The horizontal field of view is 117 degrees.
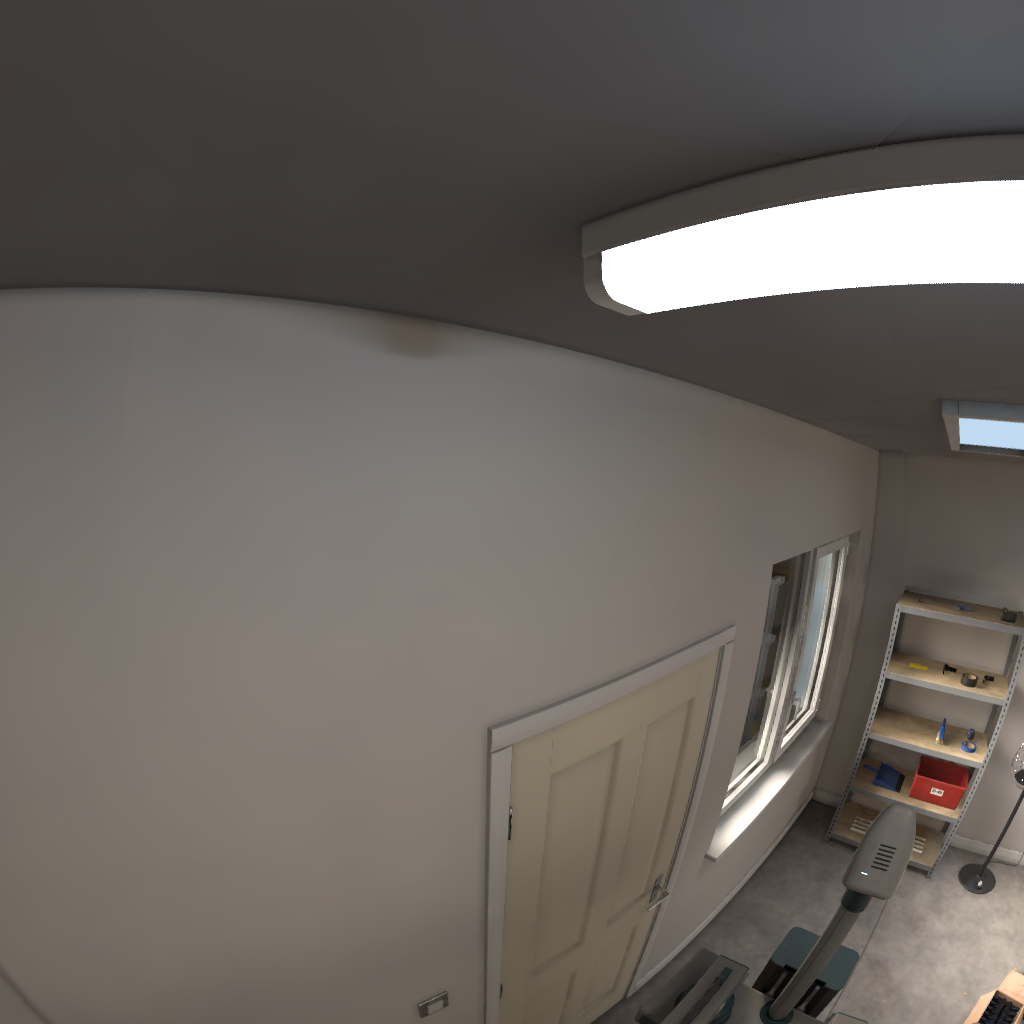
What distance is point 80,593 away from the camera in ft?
1.348

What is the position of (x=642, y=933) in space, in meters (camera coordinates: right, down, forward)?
(0.525, 1.695, 1.461)

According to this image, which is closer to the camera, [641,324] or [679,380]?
[641,324]

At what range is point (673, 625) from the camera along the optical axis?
1.145m

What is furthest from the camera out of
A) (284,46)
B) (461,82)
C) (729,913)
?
(729,913)

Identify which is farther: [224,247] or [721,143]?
[224,247]

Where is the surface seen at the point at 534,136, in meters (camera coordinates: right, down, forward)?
(0.013, -0.215, 0.230)

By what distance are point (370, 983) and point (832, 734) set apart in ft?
11.799

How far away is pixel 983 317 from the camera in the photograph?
1.105 ft

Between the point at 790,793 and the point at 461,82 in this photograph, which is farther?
the point at 790,793

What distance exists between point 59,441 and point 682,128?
0.625 m

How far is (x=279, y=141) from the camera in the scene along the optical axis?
8.52 inches

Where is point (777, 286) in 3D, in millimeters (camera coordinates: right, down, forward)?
(174, -148, 273)

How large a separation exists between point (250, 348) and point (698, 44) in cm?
54.1

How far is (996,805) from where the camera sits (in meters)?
1.829

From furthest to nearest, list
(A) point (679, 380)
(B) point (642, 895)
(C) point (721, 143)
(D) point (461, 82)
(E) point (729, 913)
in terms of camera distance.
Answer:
(E) point (729, 913)
(B) point (642, 895)
(A) point (679, 380)
(C) point (721, 143)
(D) point (461, 82)

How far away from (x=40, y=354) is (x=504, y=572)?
72.0 centimetres

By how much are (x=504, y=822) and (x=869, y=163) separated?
1.065 m

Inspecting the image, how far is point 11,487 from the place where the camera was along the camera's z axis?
0.348 meters

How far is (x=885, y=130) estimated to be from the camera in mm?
154

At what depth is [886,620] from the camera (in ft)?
8.869

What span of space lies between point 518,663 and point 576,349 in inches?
21.65

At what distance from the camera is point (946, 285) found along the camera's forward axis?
30.4 cm
